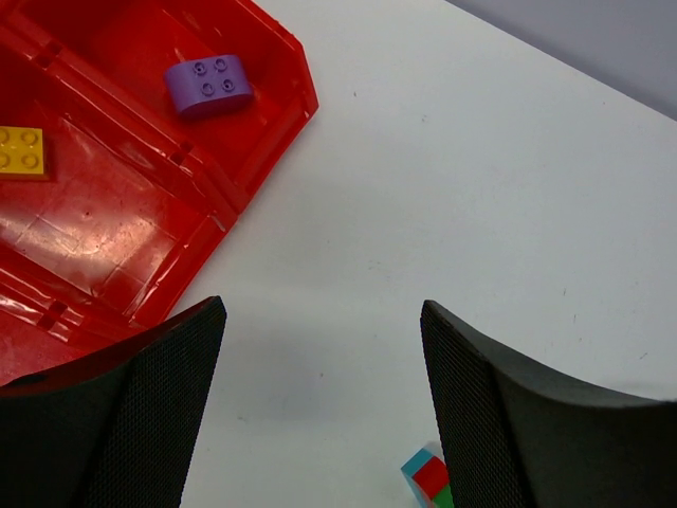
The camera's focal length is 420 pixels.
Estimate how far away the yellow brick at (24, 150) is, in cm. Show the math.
Actual size ≈ 3.4 cm
Endpoints: (24, 127), (24, 179)
Apparent size = 179 - 127 = 52 px
Distance = focal length × actual size / apparent size = 420 × 3.4 / 52 = 27.5 cm
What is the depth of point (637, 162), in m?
0.58
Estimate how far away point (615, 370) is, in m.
0.53
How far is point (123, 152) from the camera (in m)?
0.30
